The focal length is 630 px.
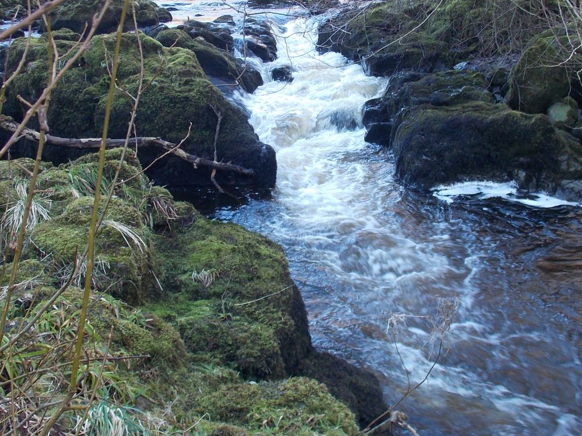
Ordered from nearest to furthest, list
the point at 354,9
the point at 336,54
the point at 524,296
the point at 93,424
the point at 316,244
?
the point at 93,424, the point at 524,296, the point at 316,244, the point at 354,9, the point at 336,54

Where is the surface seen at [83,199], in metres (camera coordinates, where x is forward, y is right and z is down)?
(4.30, -1.40, -0.13)

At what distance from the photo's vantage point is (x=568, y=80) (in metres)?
8.98

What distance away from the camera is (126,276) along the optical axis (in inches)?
147

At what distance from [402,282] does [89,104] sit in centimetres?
511

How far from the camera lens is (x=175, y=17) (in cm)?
1565

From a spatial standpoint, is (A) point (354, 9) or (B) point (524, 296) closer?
(B) point (524, 296)

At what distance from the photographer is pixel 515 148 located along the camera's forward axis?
323 inches

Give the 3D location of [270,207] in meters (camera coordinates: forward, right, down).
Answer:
(8.02, -0.25, -0.14)

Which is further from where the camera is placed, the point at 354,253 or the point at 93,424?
the point at 354,253

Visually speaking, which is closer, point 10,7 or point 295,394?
point 295,394

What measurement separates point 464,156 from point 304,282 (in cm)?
346

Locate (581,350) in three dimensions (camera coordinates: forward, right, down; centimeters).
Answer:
(500, 227, 103)

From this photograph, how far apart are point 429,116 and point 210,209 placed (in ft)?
10.9

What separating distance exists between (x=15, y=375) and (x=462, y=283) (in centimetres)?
457

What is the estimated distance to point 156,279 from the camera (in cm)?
409

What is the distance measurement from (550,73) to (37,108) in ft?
30.1

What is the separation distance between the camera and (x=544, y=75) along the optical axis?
9233 mm

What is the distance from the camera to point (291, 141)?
10313mm

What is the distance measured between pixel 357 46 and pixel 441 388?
31.4 feet

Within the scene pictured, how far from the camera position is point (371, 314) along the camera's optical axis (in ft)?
18.3

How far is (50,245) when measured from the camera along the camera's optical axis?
3.77 m

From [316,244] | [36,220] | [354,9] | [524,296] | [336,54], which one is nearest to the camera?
[36,220]
